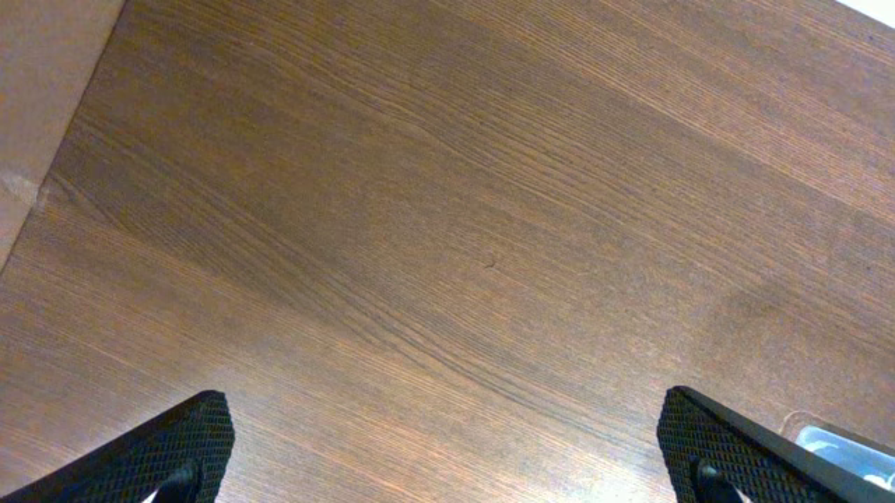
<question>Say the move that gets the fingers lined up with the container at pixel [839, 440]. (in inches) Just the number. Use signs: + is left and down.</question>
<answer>(-12.9, 9.3)</answer>
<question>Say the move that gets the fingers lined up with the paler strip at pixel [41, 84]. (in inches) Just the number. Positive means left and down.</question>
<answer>(12.2, -1.4)</answer>
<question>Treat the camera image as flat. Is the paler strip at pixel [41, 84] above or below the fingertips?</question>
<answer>above</answer>
